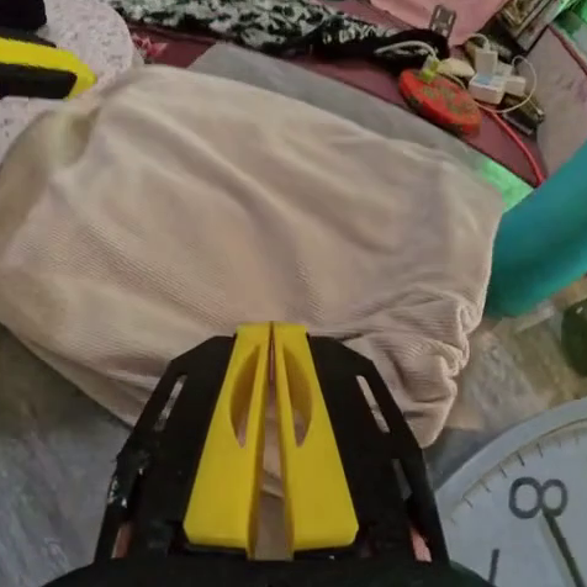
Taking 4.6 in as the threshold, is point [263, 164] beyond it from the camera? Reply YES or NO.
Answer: YES
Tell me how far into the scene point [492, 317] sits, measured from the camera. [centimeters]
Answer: ~28.6 cm
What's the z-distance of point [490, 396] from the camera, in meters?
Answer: ~0.254 m
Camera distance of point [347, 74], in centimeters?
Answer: ~58.3 cm
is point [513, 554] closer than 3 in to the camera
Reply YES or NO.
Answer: NO
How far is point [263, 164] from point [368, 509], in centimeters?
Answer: ~21.6 cm
